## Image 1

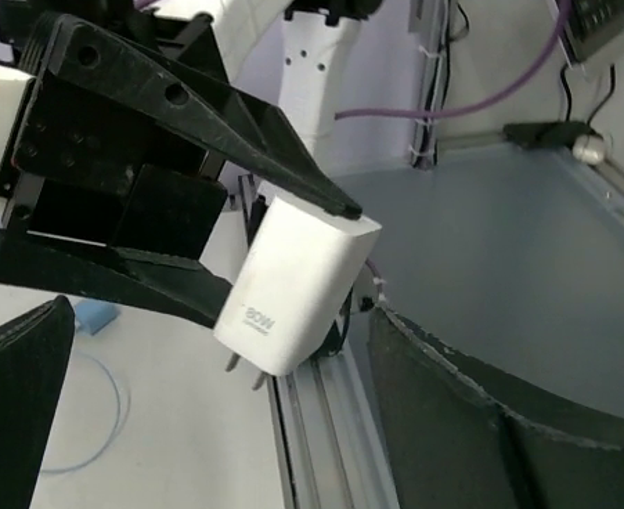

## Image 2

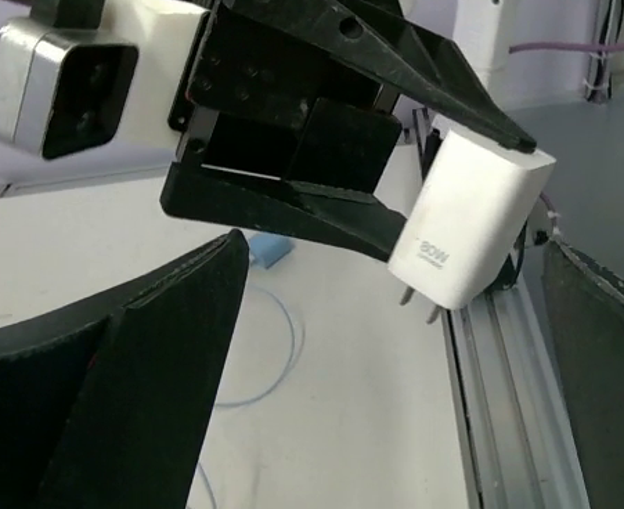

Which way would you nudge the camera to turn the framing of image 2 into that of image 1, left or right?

right

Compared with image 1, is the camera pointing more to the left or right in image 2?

left

